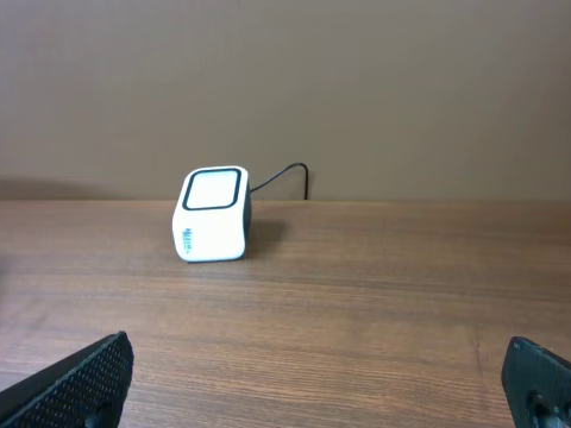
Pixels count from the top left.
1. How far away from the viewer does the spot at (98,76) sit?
Estimated at 64.2 centimeters.
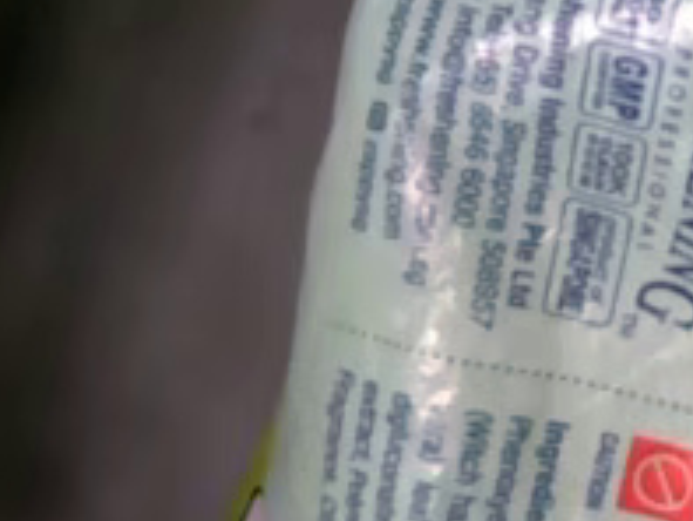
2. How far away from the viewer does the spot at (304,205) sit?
Estimated at 11.6 centimeters.
